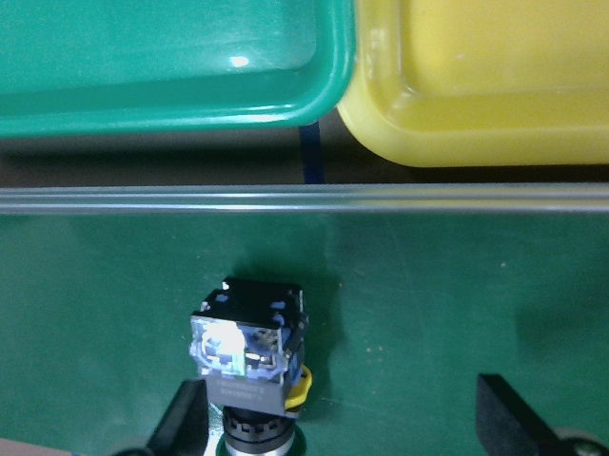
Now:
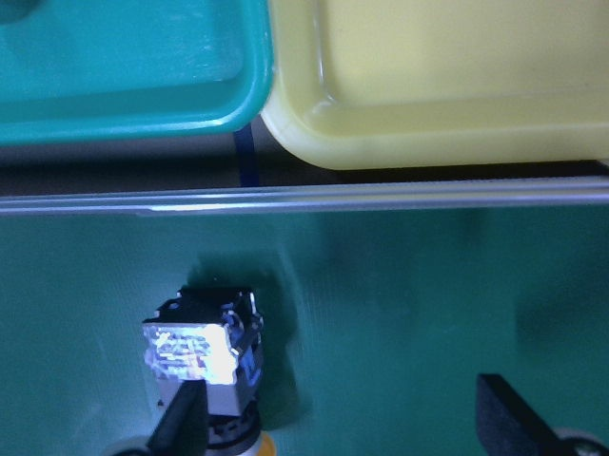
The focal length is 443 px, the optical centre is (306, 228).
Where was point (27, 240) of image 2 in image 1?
[92, 236]
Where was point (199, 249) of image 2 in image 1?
[274, 251]
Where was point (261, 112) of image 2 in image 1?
[338, 105]
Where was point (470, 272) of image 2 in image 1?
[575, 286]
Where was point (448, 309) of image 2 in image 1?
[546, 323]
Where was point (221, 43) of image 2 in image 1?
[292, 28]
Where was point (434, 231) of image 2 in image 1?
[539, 241]
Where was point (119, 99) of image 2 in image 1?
[180, 87]
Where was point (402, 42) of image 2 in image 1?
[493, 28]
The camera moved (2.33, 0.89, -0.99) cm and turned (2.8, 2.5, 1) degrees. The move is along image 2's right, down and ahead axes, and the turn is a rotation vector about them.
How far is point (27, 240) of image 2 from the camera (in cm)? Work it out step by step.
Same point in image 1: (92, 236)
Lens distortion: small
With the camera's turn undone = (92, 236) rotated by (-2.8, -2.5, -1) degrees = (67, 262)
Shift in x = 67 − 27 = 40 px
Pixels from centre = 67 − 306 = -239 px
Depth = (focal length × move right − pixels from centre × move ahead) / shift = (443 × 2.33 − (-239) × (-0.99)) / 40 = (1032.19 − 236.61) / 40 = 795.58 / 40 = 19.9 cm
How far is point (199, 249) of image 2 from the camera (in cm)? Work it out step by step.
Same point in image 1: (274, 251)
Lens distortion: small
With the camera's turn undone = (274, 251) rotated by (-2.8, -2.5, -1) degrees = (255, 274)
Shift in x = 255 − 199 = 56 px
Pixels from centre = 255 − 306 = -51 px
Depth = (focal length × move right − pixels from centre × move ahead) / shift = (443 × 2.33 − (-51) × (-0.99)) / 56 = (1032.19 − 50.49) / 56 = 981.7 / 56 = 17.5 cm
